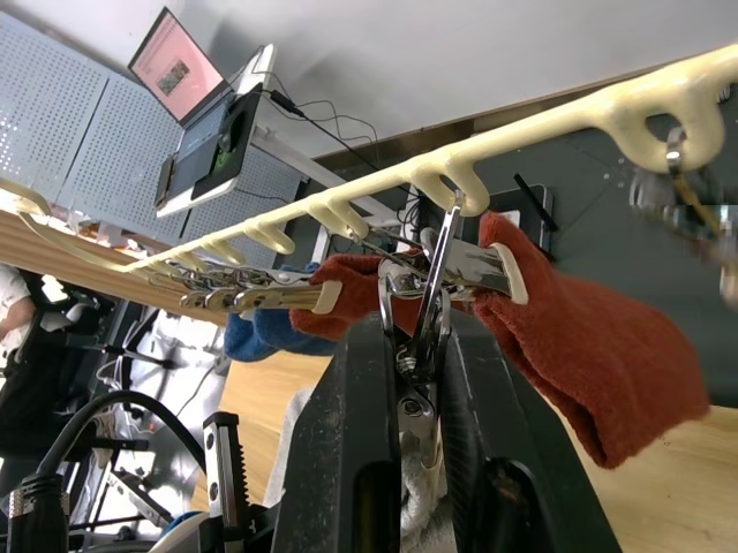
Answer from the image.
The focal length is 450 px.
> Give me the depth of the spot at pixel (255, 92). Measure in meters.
1.08 meters
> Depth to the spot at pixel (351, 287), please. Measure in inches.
5 inches
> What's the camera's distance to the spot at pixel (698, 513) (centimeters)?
25 centimeters
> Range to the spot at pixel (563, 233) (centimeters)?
106 centimeters
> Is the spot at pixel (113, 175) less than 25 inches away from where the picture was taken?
Nope
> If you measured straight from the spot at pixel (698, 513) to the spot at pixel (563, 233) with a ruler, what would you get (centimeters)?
89 centimeters
